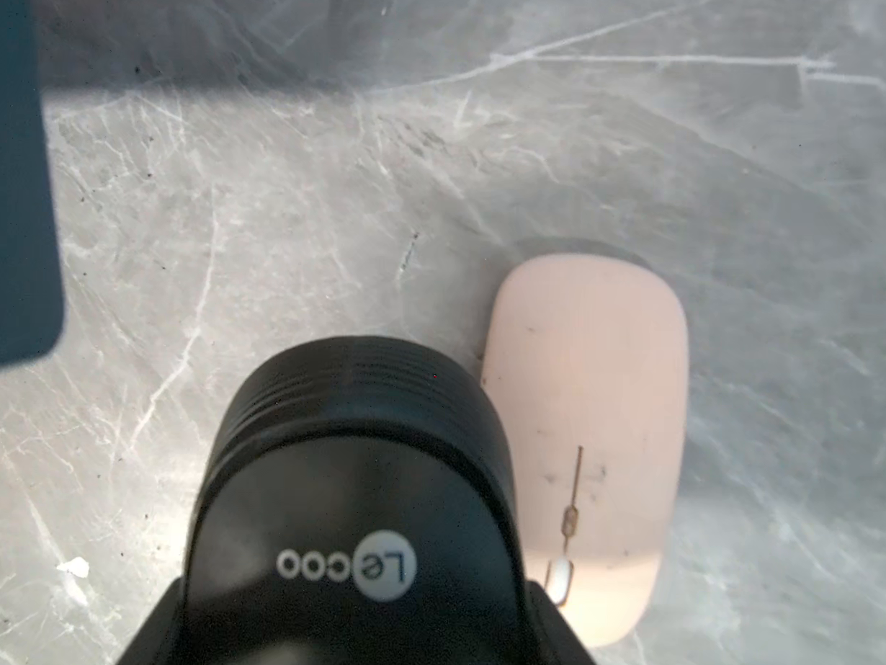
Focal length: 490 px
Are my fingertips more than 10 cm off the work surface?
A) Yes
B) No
B) No
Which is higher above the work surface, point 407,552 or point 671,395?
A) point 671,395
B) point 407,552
B) point 407,552
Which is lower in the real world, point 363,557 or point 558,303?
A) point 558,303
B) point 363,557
A) point 558,303
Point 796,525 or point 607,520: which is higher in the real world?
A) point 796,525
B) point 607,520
B) point 607,520
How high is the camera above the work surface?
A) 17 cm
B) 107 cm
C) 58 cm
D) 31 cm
A) 17 cm
